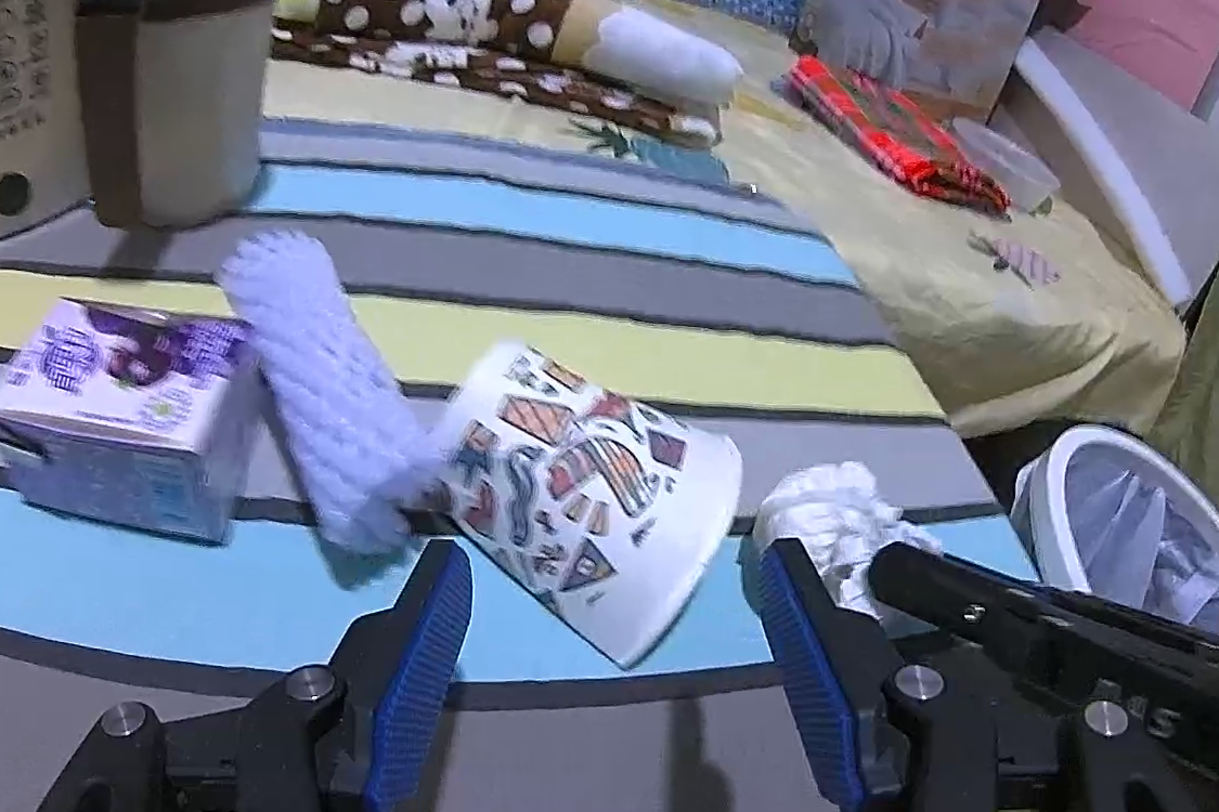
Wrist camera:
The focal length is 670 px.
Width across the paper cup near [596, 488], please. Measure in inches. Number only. 3.0
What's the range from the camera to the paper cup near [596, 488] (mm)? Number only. 165
